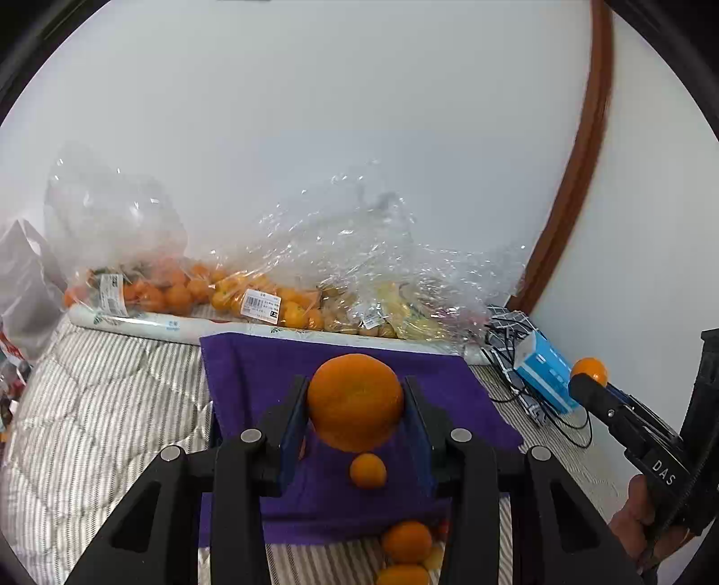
sensor-to-point at <268, 279> distance - 37.6 centimetres
farthest of the point at <550, 341> and the point at <482, 210> - the point at <550, 341>
the point at <246, 168> depth value - 34.0 centimetres
nearest to cam (the point at <145, 371>|the point at <520, 130>) - the point at <145, 371>
distance from camera to the point at <275, 392> - 28.1 centimetres
true distance the point at <275, 392> to the point at <246, 168> - 31.1 centimetres
